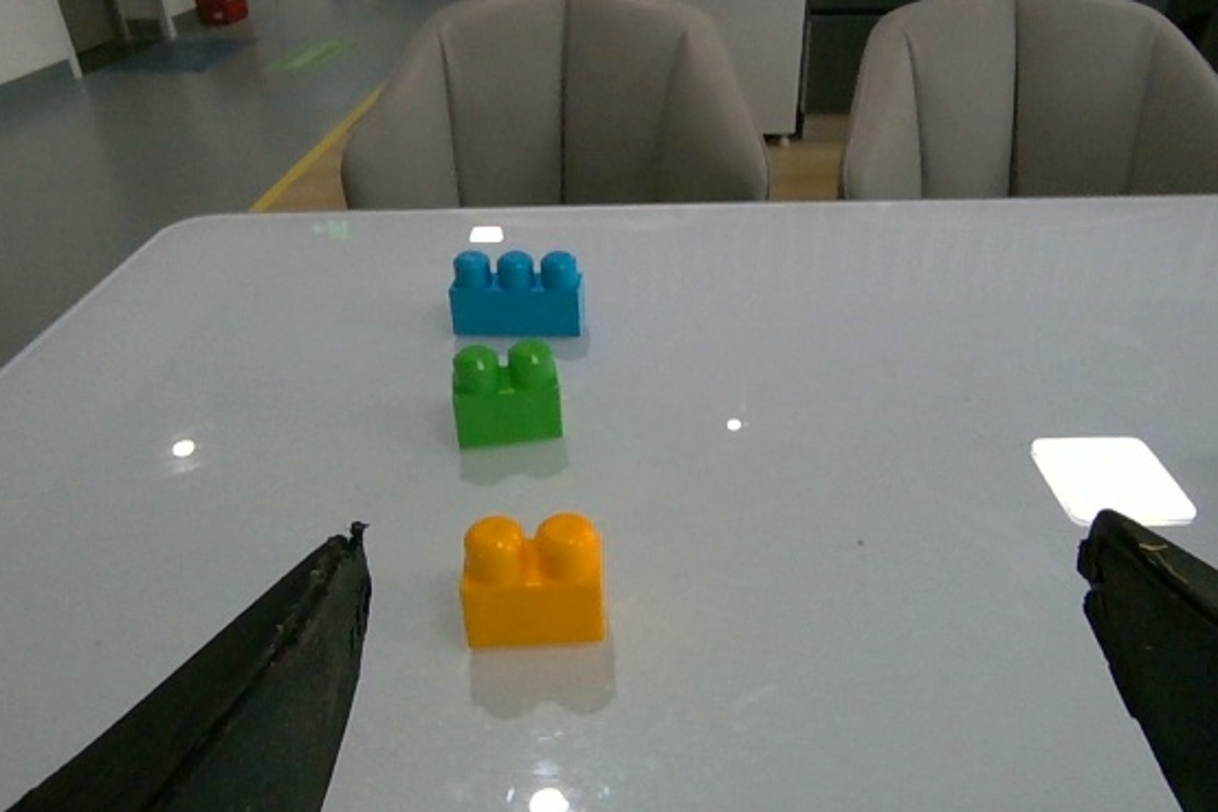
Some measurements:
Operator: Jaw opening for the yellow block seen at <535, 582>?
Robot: 6.1 cm.
